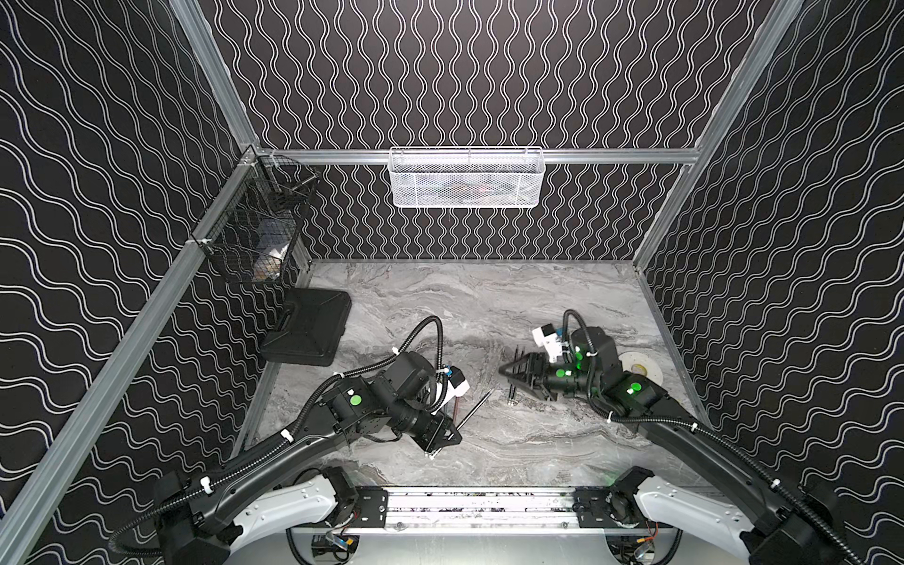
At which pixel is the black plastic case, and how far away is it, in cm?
(313, 320), 100.5 cm
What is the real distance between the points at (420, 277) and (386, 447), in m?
0.555
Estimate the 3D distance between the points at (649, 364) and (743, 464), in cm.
55.3
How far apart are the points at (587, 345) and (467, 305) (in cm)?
57.5
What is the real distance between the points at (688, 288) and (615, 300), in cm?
20.1
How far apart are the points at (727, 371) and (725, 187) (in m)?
0.460
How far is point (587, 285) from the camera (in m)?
1.168
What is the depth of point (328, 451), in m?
0.487
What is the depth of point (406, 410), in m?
0.586
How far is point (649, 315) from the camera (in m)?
1.097
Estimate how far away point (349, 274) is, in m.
1.202
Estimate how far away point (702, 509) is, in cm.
54.1
